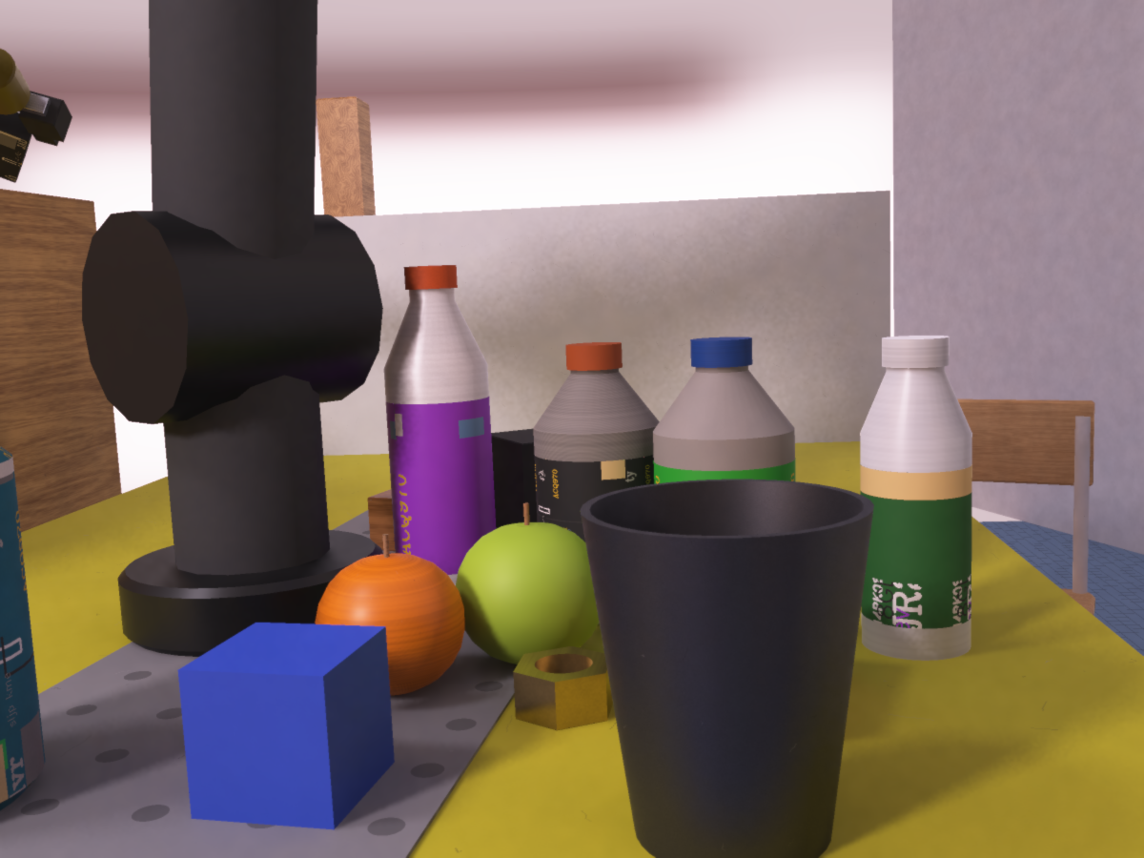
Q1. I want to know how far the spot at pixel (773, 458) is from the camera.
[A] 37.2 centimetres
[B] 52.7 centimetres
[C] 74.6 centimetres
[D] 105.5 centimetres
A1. [B]

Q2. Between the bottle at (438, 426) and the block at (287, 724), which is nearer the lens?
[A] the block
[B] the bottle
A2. [A]

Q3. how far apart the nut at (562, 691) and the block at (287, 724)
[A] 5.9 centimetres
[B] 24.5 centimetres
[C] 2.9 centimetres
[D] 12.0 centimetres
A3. [D]

